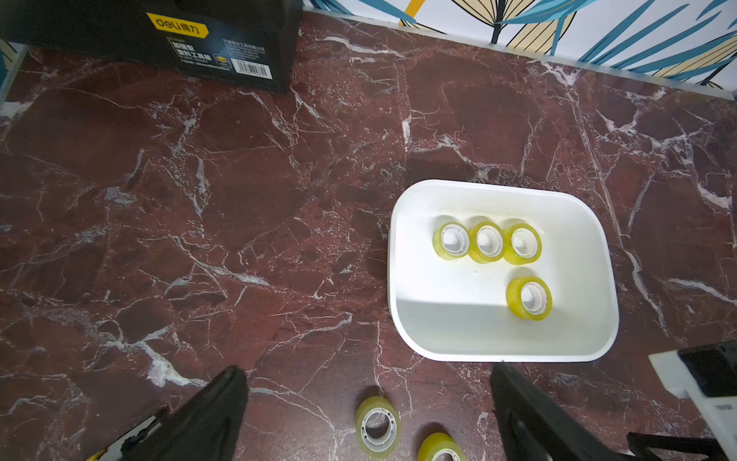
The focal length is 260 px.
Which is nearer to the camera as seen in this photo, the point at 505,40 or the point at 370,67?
the point at 370,67

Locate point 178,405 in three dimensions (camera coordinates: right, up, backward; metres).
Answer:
(-0.183, -0.159, -0.249)

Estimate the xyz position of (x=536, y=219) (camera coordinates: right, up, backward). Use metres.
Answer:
(0.222, 0.012, -0.342)

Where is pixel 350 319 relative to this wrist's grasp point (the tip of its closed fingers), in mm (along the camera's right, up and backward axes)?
(-20, -45, -195)

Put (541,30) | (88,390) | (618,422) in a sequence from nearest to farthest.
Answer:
(88,390)
(618,422)
(541,30)

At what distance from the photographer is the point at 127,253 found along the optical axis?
0.27 metres

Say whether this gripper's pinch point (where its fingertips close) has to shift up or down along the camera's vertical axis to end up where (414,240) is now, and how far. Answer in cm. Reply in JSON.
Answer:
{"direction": "up", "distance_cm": 3.7}

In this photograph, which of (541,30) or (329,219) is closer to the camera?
(329,219)

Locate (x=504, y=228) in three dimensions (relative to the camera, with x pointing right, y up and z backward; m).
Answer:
(0.179, 0.000, -0.340)

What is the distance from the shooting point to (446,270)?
1.040ft

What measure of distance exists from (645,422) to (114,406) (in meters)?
0.59

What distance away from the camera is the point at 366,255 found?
31.0 centimetres

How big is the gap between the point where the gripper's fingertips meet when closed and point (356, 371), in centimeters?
20.7

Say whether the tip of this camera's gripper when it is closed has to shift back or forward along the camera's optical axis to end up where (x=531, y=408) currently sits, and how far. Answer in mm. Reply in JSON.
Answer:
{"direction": "back", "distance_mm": 22}

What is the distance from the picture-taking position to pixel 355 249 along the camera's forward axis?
30.9cm

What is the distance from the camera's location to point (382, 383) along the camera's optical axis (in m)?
0.28

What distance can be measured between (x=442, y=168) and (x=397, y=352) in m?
0.23

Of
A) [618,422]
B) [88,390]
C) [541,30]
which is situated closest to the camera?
[88,390]

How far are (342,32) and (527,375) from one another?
0.49 metres

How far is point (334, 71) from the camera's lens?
36.0cm

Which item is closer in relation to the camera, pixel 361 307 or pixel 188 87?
pixel 361 307

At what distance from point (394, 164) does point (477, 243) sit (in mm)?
139

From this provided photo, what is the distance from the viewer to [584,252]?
304mm

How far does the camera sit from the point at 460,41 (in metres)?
0.41

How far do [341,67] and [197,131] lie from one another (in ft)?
0.67

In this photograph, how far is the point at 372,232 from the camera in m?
0.32

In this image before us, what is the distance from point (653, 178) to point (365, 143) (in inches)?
18.00
